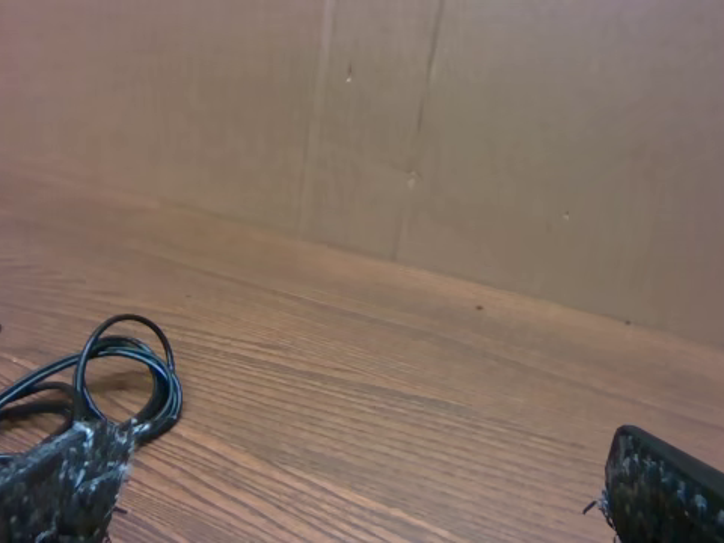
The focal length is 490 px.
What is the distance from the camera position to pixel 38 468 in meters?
0.074

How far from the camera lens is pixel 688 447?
0.391 m

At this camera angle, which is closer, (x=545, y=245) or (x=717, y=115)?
(x=717, y=115)

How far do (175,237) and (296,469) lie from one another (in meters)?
0.412

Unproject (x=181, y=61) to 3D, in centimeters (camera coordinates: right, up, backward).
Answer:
(-25.0, 29.2, -67.8)

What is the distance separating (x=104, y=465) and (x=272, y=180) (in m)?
0.626

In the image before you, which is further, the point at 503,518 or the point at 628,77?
the point at 628,77

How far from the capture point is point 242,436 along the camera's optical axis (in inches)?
13.55

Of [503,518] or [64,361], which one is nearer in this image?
[503,518]

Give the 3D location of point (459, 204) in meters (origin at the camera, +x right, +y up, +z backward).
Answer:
(0.122, 0.084, -0.610)

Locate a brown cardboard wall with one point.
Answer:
(496, 136)

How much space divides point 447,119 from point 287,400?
0.379 metres

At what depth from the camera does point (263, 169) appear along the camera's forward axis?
0.690 m

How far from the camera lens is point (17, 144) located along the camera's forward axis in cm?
83.8

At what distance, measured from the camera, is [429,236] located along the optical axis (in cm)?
63.7

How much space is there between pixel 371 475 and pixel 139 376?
20.0cm

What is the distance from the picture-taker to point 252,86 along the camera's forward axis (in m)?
0.654

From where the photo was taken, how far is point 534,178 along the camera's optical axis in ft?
1.865
